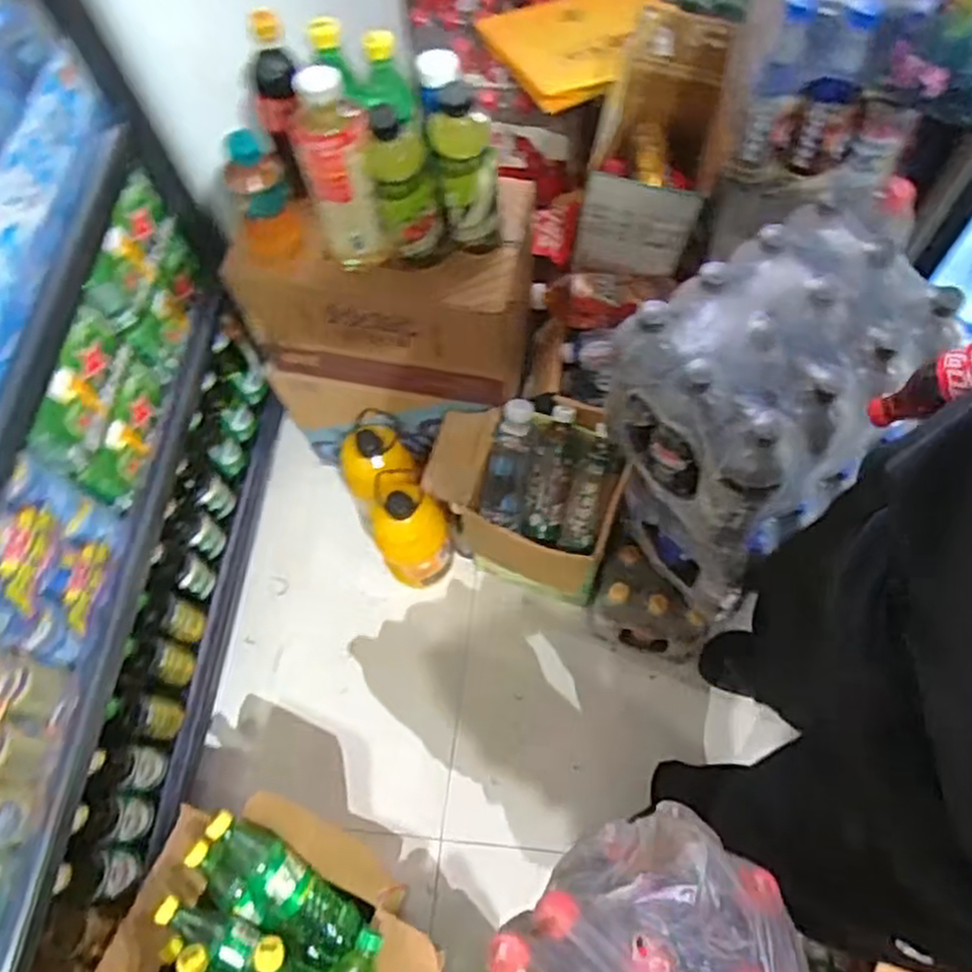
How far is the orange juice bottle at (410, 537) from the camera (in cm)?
130.7
